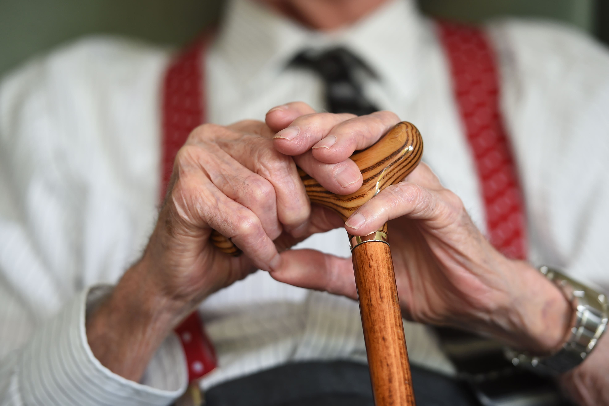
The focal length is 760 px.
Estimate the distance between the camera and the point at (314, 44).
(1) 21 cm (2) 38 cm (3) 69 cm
(3)
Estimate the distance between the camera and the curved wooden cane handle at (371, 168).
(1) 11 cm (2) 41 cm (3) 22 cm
(2)
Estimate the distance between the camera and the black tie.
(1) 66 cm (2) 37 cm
(1)
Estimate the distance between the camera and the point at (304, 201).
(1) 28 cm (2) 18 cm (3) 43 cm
(3)
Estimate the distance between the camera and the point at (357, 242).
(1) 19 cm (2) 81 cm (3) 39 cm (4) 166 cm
(3)
